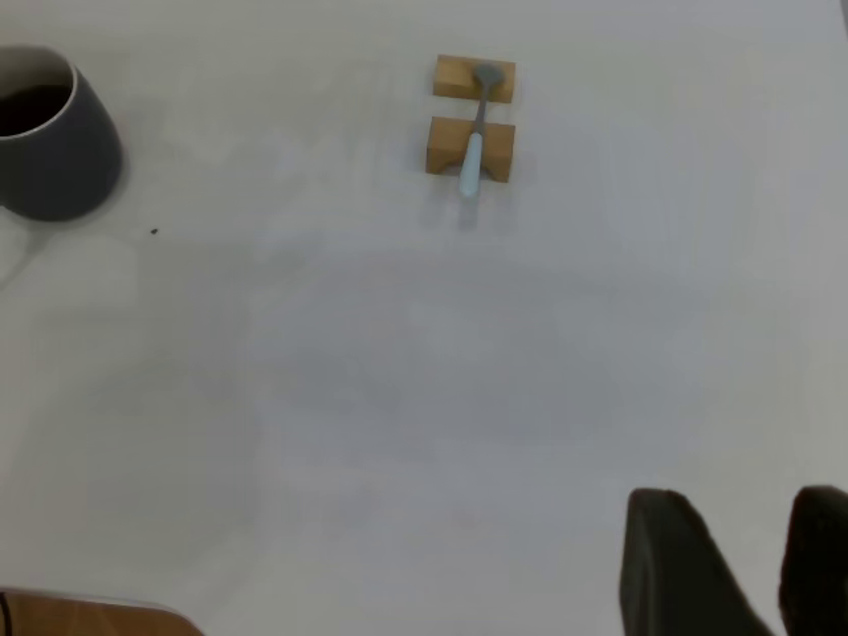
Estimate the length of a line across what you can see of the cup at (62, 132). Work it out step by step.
Actual size ≈ 10.5 cm
Edges: (62, 56), (62, 220)
Apparent size = 220 - 56 = 164 px
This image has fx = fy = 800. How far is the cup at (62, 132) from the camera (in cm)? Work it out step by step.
Depth = focal length * actual size / apparent size = 800 * 10.5 / 164 = 51.2 cm
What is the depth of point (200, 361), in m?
0.51
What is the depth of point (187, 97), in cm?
61.1
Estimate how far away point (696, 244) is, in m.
0.56
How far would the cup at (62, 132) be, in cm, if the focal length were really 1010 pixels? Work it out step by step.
Depth = focal length * actual size / apparent size = 1010 * 10.5 / 164 = 64.7 cm
